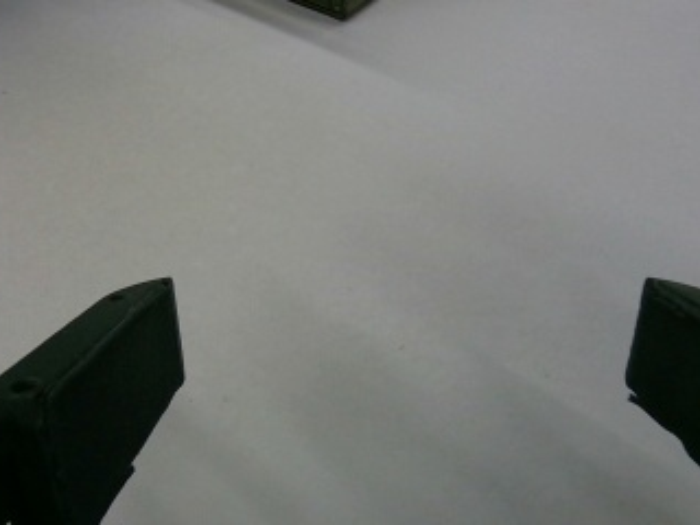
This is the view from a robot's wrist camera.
| closer to viewer the point at (677, 502) vs the point at (486, 248) | The point at (677, 502). |
| Distance (the point at (425, 488), the point at (110, 53)) | 0.22 m. |
| the point at (82, 429) range from camera | 0.06 m. |
| line length the point at (486, 248) to the point at (508, 92) | 0.08 m. |
